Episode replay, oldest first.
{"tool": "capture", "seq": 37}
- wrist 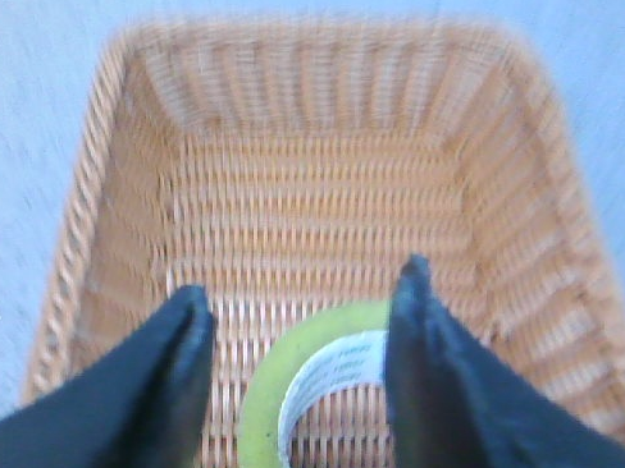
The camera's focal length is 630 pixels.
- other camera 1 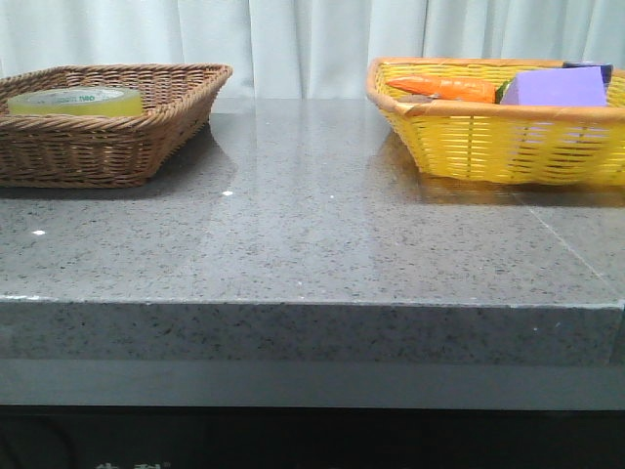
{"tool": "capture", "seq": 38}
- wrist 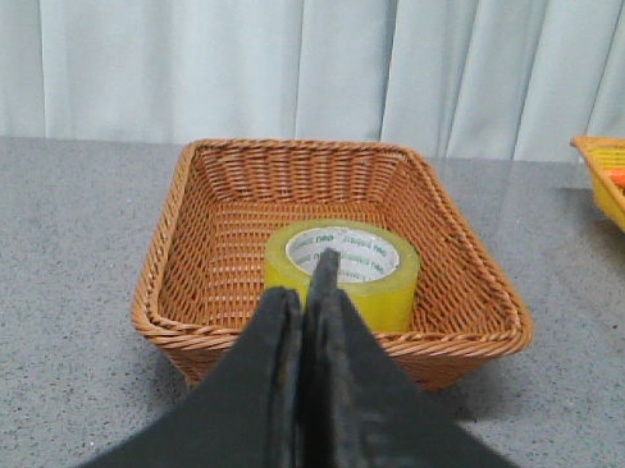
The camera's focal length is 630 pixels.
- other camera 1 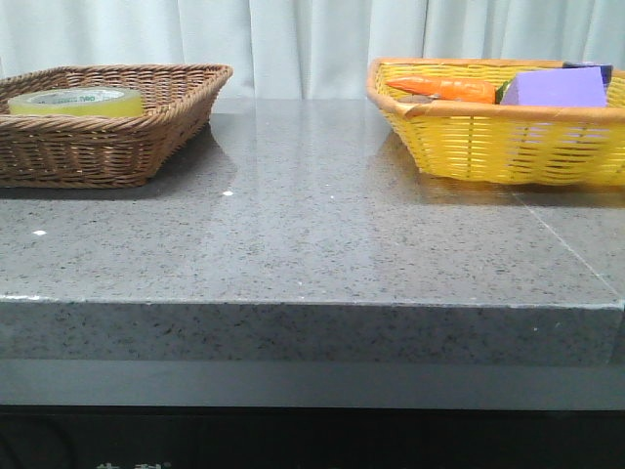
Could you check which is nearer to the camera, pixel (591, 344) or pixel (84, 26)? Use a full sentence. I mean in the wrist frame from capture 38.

When pixel (591, 344) and pixel (84, 26) are compared by distance to the camera, the closer is pixel (591, 344).

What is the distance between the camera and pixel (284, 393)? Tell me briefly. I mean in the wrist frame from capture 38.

The z-distance from the camera to pixel (284, 393) is 0.09 m.

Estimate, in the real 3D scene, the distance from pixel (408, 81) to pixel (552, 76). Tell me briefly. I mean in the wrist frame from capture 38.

The distance separating pixel (408, 81) and pixel (552, 76) is roughly 0.19 m.

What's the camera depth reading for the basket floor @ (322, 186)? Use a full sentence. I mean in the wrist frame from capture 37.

From the lens, the basket floor @ (322, 186) is about 0.37 m away.

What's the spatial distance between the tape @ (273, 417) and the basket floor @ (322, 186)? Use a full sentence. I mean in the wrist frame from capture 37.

In the real scene, the tape @ (273, 417) and the basket floor @ (322, 186) are separated by 0.16 m, point to point.

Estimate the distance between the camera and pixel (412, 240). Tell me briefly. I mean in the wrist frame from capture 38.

The z-distance from the camera to pixel (412, 240) is 0.56 m.

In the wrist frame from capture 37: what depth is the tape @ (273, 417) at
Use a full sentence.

The distance between the lens and the tape @ (273, 417) is 0.25 m.

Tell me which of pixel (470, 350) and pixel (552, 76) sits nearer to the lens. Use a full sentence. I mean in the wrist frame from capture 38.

For pixel (470, 350) versus pixel (552, 76), closer to the camera is pixel (470, 350).

